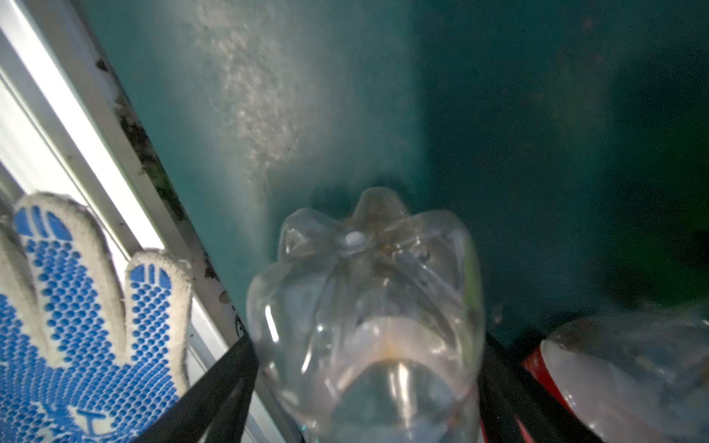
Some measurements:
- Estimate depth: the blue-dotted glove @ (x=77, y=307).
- 0.104 m
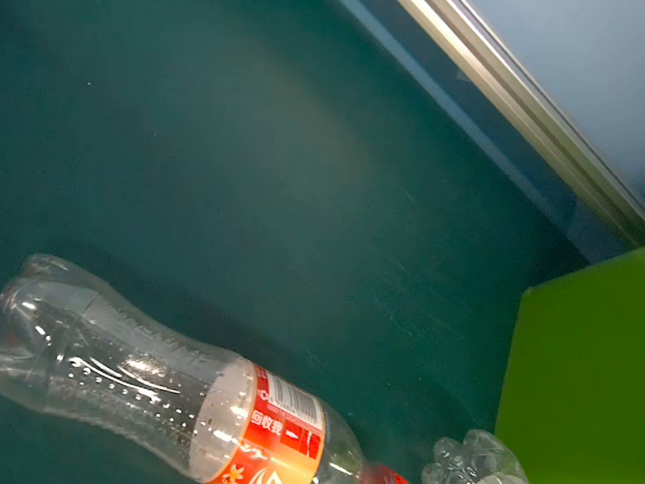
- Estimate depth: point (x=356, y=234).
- 0.376 m
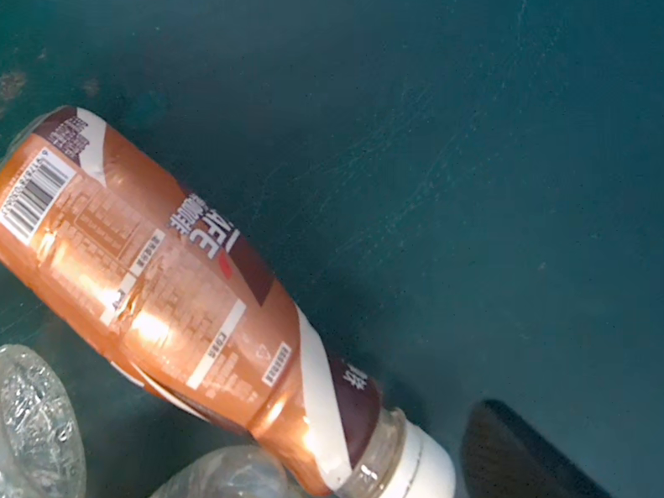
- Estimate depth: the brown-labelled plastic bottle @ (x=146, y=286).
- 0.164 m
